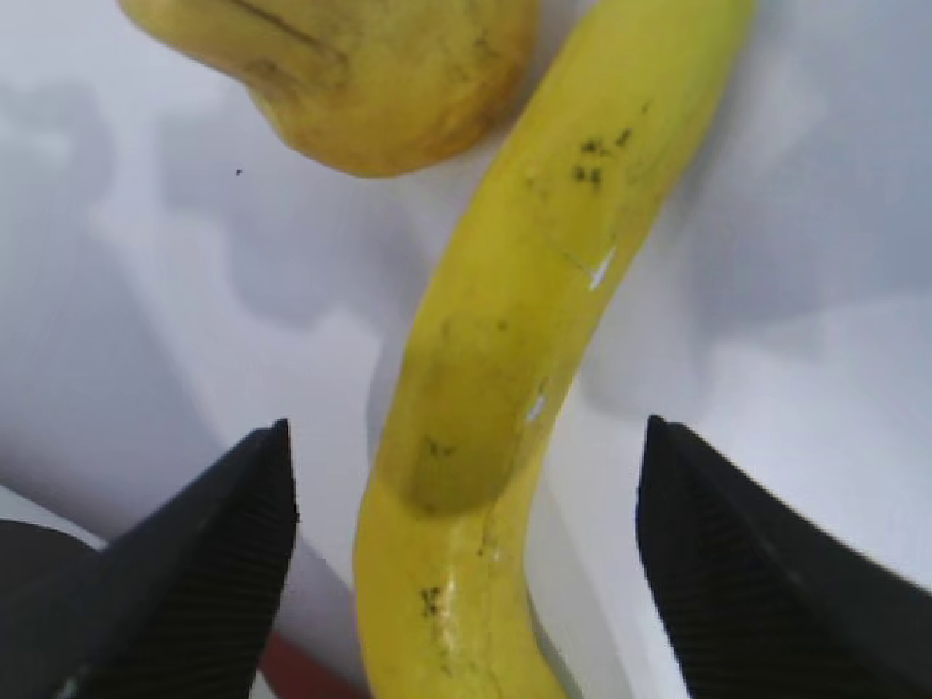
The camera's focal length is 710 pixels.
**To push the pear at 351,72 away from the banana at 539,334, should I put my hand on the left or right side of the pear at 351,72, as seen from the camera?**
right

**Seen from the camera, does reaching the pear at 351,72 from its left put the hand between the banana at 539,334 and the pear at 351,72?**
no

